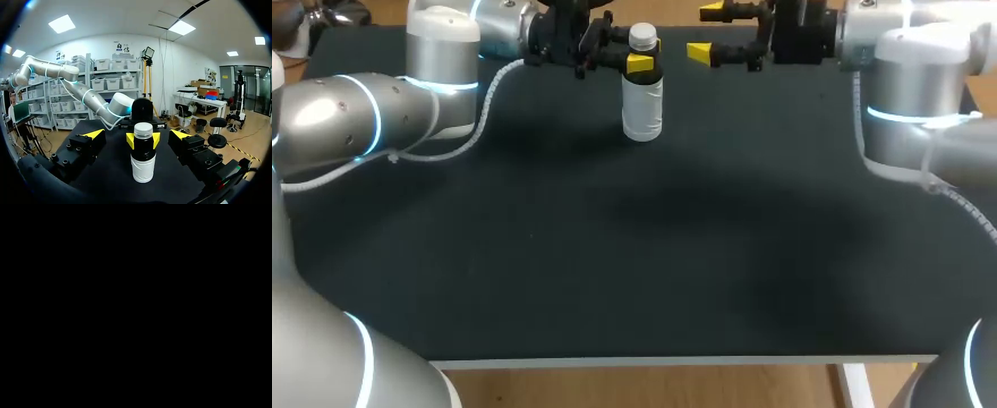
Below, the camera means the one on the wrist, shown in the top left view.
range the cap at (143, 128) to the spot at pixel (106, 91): 1.70 m.
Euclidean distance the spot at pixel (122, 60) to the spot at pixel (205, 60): 3.48 m.
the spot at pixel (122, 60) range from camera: 1.71 m.
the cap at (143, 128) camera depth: 0.18 m.
